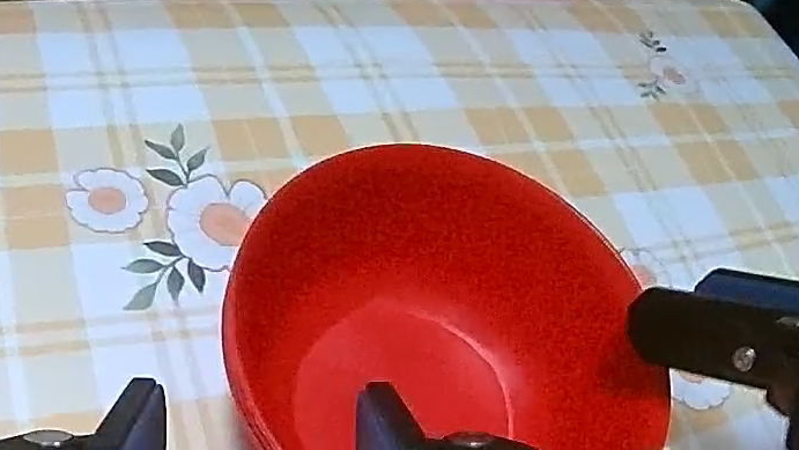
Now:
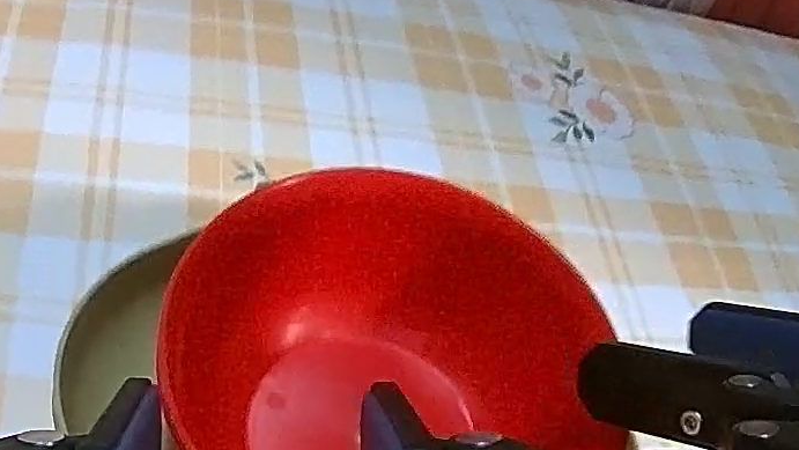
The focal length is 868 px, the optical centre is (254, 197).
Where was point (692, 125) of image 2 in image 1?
hidden
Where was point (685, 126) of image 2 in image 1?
hidden
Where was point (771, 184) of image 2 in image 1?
hidden
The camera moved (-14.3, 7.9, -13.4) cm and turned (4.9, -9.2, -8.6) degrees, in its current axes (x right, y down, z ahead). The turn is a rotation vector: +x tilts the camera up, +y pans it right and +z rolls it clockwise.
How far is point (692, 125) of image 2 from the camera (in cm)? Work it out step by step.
Match in image 1: hidden, so can't triangulate
Depth by eye: about 42.6 cm
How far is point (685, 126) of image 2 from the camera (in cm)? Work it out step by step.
Match in image 1: hidden, so can't triangulate
Depth by eye: about 42.5 cm
